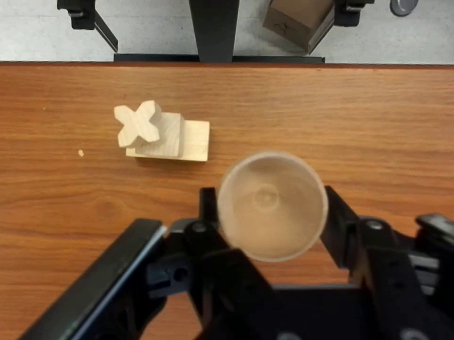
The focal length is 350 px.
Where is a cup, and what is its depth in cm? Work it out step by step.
Pixel: (273, 203)
Opposite edges: (272, 151), (272, 261)
Span in pixels = 261 - 151 = 110 px
Actual span ≈ 4.8 cm
Distance from the camera = focal length * actual span / span in pixels = 350 * 4.8 / 110 = 15.3 cm
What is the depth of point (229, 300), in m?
0.084
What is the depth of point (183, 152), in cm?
25.9
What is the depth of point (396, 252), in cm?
10.2
